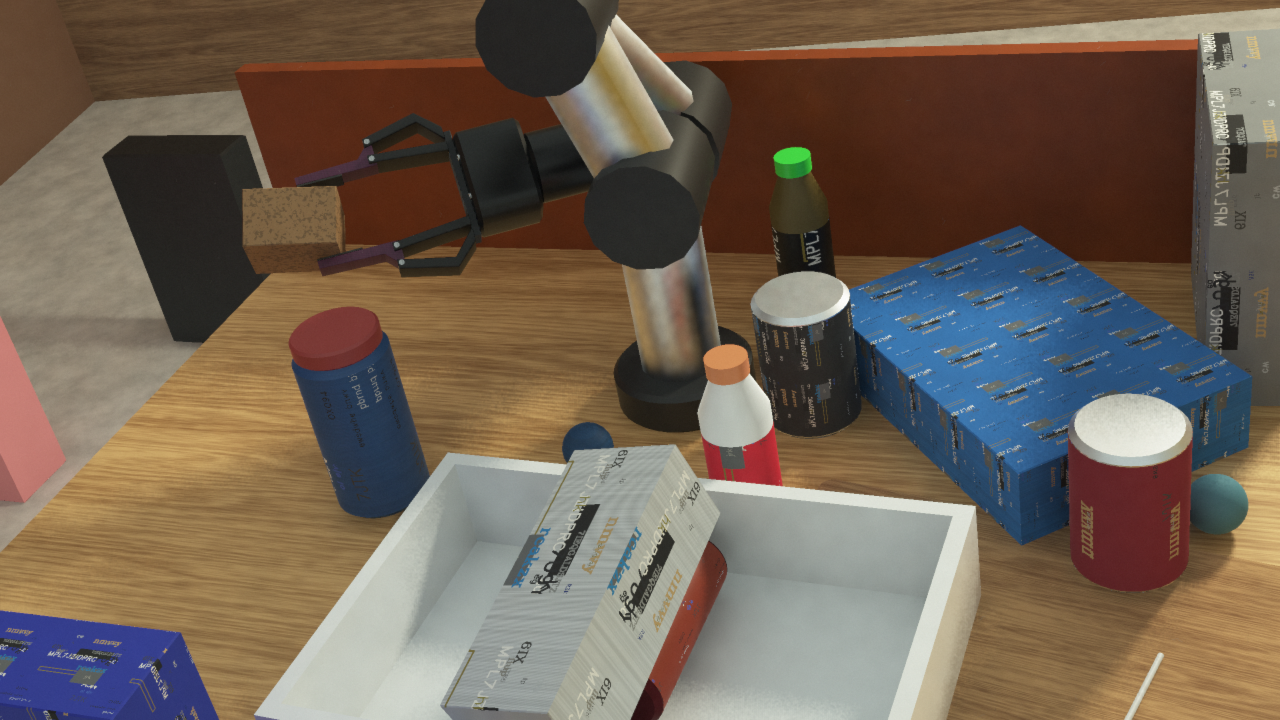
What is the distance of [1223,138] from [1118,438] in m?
0.23

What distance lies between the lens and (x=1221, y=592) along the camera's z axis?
0.98m

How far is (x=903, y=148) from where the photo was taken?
1334 mm

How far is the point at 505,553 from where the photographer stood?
44.54 inches

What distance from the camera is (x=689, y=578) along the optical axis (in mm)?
960

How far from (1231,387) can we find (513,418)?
55.5cm

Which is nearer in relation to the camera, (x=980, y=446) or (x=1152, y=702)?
(x=1152, y=702)

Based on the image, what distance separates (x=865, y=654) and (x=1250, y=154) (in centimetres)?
41.7

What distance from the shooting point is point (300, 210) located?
3.947 feet

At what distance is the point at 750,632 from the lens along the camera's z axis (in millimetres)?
1020

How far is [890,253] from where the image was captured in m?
1.40

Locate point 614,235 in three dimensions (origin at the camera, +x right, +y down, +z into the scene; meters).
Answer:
(-0.019, -0.091, 1.142)

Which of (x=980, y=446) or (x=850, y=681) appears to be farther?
(x=980, y=446)

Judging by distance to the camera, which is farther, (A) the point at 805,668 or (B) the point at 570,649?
(A) the point at 805,668

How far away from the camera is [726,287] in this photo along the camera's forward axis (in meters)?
1.40

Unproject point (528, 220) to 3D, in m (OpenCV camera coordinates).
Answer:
(-0.090, -0.113, 1.257)

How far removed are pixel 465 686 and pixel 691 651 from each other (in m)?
0.18
